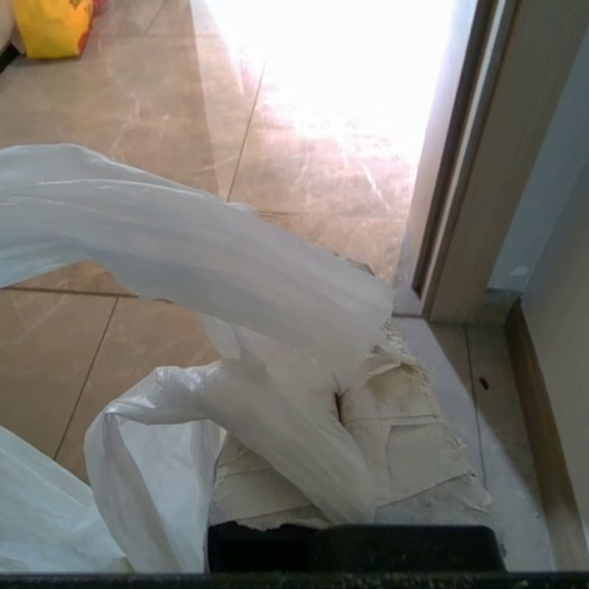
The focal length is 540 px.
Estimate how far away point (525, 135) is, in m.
0.653
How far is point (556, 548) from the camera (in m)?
0.680
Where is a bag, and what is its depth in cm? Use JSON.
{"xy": [48, 38], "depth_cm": 155.7}
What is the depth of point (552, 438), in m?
0.726
